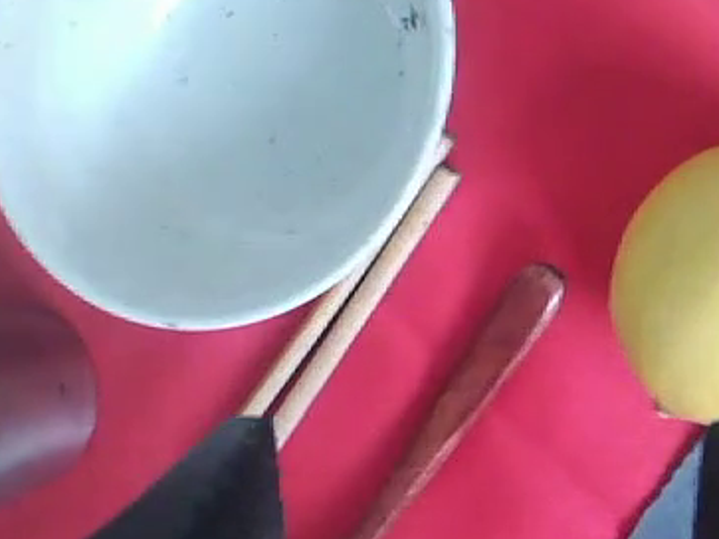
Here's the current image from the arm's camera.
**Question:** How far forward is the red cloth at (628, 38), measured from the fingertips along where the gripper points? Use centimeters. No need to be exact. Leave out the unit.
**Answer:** 16

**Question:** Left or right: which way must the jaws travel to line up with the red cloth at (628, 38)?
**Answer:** right

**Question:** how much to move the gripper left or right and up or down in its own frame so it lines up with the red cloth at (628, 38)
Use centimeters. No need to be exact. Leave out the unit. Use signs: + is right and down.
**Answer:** 4, -3

